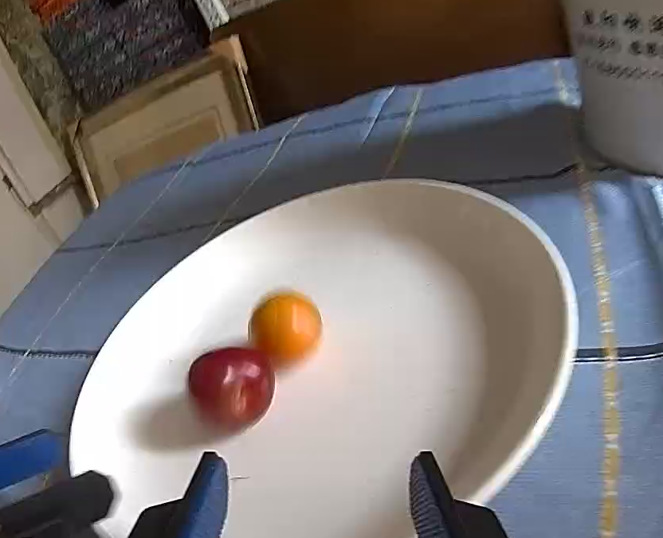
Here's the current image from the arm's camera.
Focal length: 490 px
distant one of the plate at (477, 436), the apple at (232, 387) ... The apple
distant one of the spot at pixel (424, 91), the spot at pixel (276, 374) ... The spot at pixel (424, 91)
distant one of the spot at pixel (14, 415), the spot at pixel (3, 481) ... The spot at pixel (14, 415)
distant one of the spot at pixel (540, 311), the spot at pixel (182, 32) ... The spot at pixel (182, 32)
